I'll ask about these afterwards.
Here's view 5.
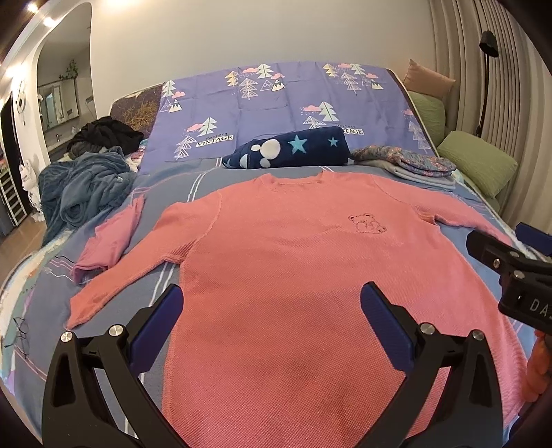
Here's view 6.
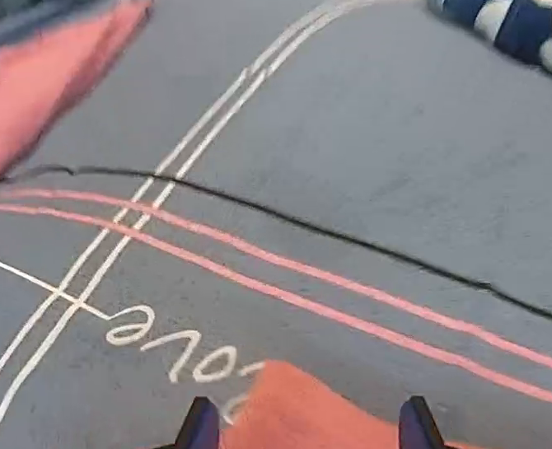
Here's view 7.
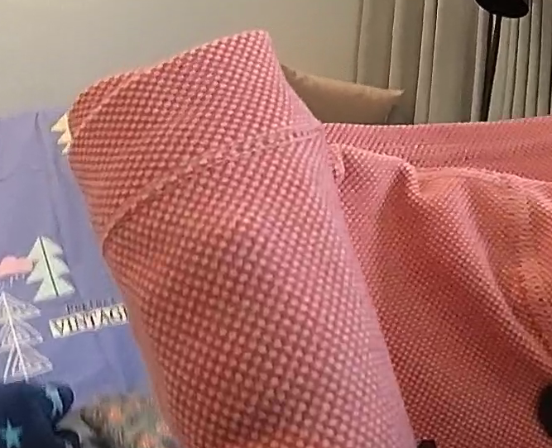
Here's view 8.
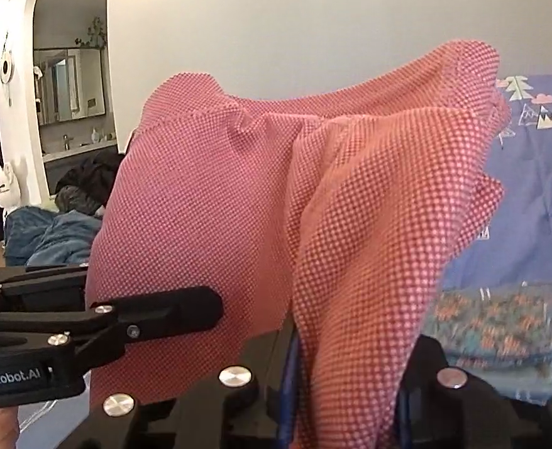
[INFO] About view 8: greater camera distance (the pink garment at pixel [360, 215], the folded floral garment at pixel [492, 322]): The folded floral garment.
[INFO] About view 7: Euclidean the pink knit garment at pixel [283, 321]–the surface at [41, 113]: 130.9 centimeters.
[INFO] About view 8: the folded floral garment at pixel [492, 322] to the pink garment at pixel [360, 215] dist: 43.1 centimeters.
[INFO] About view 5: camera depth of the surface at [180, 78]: 105.1 centimeters.
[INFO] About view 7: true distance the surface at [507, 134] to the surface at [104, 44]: 134.3 centimeters.
